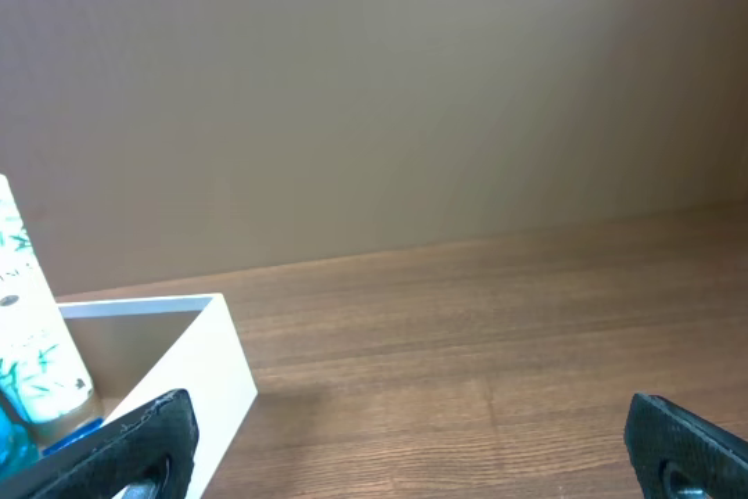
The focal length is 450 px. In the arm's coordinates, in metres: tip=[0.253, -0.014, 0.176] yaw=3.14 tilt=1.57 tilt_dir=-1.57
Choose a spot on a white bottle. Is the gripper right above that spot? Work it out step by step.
White bottle: at (33, 365)
Going straight down, the gripper lands: below the picture
Error right in the picture ≈ -0.306 m
Error up in the picture ≈ 0.192 m
Picture right, in the arm's axes = (cos(yaw), sin(yaw)) = (cos(3.14), sin(3.14)) = (-1.000, 0.002)
Picture up, in the arm's axes = (-sin(yaw), cos(yaw)) = (-0.002, -1.000)
Move = error right × picture right + error up × picture up = -0.306 × (-1.000, 0.002) + 0.192 × (-0.002, -1.000) = (0.306, -0.193) m
New position = tip + move = (0.253, -0.014) + (0.306, -0.193) = (0.559, -0.207) m
Length of the move = √(0.306² + (-0.193)²) = 0.362 m
Lined up (within 0.02 m)? 0.362 ≥ 0.02, so no
